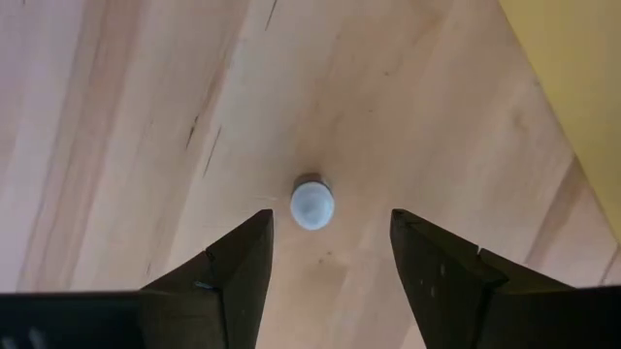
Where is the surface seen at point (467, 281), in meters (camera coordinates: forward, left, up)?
(0.068, -0.034, -0.023)

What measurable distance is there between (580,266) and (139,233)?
233 mm

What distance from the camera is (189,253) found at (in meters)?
0.16

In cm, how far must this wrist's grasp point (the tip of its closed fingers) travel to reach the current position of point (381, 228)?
6.0

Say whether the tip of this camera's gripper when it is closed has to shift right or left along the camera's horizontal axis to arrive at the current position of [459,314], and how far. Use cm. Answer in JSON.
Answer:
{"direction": "right", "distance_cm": 2.4}

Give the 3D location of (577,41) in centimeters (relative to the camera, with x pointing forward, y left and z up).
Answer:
(13.3, -11.4, 5.7)

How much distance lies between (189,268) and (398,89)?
0.13 m

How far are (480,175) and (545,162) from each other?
0.03m

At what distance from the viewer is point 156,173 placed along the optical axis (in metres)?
0.16

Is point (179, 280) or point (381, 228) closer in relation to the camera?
point (179, 280)

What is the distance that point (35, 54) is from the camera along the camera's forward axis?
14.7 cm

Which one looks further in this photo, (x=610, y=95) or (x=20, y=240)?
(x=20, y=240)

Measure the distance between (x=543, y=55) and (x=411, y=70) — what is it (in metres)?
0.06

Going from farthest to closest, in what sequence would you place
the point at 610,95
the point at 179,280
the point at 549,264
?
the point at 549,264 → the point at 610,95 → the point at 179,280

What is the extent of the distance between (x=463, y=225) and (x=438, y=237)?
0.09 m

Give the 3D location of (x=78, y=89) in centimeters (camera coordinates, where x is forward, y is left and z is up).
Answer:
(15.0, 11.1, 4.1)

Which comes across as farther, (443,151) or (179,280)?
(443,151)

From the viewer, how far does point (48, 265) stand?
162 millimetres

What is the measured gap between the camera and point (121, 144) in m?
0.15

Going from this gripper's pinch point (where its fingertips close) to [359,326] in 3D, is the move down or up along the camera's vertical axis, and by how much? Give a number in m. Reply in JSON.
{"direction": "down", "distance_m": 0.064}

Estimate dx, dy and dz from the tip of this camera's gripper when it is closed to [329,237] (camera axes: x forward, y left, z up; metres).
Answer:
(0.053, 0.000, -0.014)

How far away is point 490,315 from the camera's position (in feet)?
0.20

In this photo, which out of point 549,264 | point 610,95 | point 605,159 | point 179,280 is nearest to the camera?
point 179,280

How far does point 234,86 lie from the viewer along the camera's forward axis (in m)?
0.15

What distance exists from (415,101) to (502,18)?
5.6 cm

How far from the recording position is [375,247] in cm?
16.4

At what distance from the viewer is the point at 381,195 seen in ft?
0.53
